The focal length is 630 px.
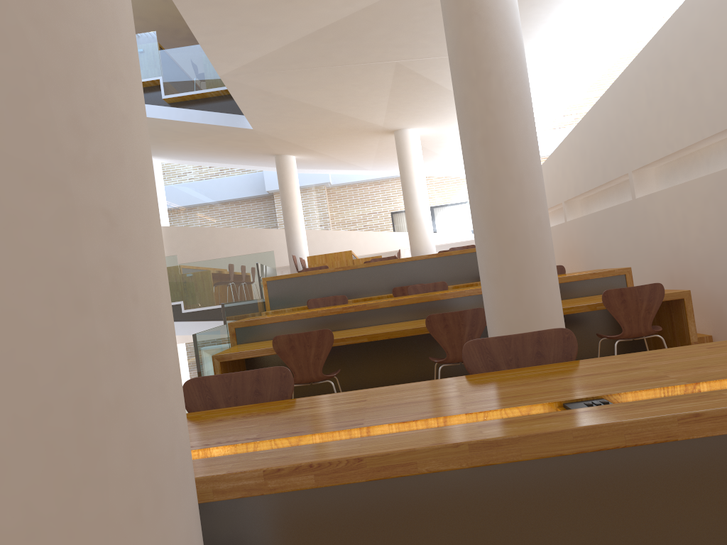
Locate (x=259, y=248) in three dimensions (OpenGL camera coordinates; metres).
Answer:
(-2.46, 0.58, -14.88)

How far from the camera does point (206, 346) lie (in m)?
4.15

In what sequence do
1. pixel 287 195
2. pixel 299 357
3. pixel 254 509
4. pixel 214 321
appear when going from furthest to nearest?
pixel 287 195 → pixel 214 321 → pixel 299 357 → pixel 254 509

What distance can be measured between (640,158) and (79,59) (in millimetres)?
5665

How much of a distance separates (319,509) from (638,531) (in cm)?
60

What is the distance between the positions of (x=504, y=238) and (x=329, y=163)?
10.9 meters

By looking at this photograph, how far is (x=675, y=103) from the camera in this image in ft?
16.1

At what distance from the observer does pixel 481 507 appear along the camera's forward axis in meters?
1.19

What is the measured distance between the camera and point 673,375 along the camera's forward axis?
1.51 metres

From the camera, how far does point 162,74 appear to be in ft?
34.5

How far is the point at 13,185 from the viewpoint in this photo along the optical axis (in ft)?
2.57

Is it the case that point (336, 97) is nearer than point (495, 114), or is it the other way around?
point (495, 114)

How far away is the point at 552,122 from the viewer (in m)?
8.50

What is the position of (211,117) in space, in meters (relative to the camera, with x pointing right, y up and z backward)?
(-2.52, 2.58, -10.47)

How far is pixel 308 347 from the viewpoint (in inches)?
155

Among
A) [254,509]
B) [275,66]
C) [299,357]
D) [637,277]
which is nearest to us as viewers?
[254,509]

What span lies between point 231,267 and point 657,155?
6942mm

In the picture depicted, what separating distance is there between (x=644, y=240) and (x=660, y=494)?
5133 millimetres

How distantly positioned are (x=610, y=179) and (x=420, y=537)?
19.6 feet

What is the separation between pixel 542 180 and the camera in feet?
11.5

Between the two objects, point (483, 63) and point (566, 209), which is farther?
point (566, 209)

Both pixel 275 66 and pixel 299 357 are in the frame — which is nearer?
pixel 299 357

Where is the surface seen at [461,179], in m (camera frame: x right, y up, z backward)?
(2.34, 2.23, -15.01)
